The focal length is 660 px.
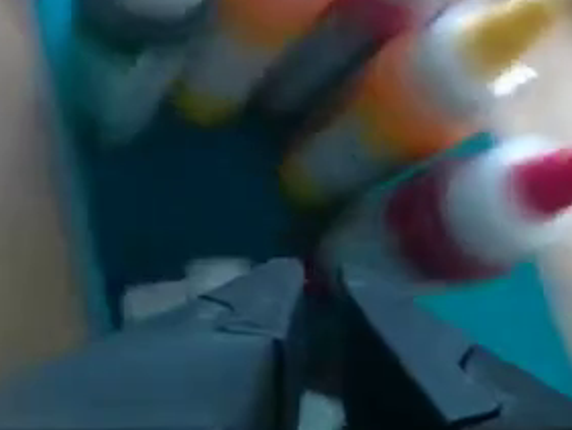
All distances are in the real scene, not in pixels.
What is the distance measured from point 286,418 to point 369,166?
14.0 centimetres

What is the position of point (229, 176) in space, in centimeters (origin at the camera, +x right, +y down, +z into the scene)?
(-2.1, -1.4, 24.1)

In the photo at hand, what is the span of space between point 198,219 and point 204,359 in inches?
6.42

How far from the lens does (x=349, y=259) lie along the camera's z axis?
0.700 ft

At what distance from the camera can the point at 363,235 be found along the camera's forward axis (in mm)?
205

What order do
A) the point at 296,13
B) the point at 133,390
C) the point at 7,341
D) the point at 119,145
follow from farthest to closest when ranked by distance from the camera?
the point at 119,145 → the point at 7,341 → the point at 296,13 → the point at 133,390

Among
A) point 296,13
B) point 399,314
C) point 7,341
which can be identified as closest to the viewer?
point 399,314

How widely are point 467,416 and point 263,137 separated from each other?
0.646ft

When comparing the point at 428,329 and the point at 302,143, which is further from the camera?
the point at 302,143

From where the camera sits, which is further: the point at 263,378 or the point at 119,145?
the point at 119,145

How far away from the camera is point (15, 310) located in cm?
20.2

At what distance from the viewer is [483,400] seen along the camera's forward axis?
2.53 inches

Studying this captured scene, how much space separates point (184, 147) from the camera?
0.236 m

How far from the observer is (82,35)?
6.62 inches

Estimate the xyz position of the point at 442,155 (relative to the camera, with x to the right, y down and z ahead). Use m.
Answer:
(0.044, -0.017, 0.189)

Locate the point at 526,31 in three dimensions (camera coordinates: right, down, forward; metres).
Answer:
(0.058, -0.044, 0.158)

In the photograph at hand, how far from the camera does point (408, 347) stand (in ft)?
0.247

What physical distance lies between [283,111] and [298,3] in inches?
2.91

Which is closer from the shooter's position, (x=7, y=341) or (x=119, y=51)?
(x=119, y=51)

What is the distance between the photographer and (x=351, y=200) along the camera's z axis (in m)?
0.224

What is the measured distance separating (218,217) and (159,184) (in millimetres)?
24

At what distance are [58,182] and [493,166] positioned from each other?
0.137 metres

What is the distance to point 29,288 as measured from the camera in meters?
0.205
